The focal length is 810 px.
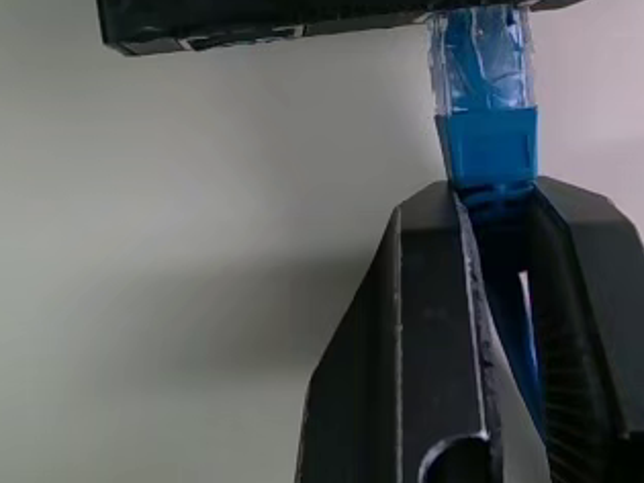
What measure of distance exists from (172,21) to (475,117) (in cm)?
3.4

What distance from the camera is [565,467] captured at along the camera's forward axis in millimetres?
71

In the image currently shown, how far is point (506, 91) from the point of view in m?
0.087

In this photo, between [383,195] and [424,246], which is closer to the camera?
[424,246]

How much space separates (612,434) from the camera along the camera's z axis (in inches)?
2.39

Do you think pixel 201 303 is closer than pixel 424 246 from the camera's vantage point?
No

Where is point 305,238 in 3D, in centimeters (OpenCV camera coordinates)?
(-0.2, -0.1, 10.5)

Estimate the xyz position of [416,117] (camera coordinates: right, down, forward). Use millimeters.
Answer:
(12, -16, 105)

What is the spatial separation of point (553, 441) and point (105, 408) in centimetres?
5.5

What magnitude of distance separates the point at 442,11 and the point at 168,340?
2.11 inches

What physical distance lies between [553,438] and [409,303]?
0.020m

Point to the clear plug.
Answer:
[479, 62]

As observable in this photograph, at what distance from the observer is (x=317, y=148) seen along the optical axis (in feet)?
0.346

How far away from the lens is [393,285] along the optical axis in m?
0.073

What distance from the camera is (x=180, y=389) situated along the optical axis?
0.339 feet

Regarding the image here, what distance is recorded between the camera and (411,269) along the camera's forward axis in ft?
0.245

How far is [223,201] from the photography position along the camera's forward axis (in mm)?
105
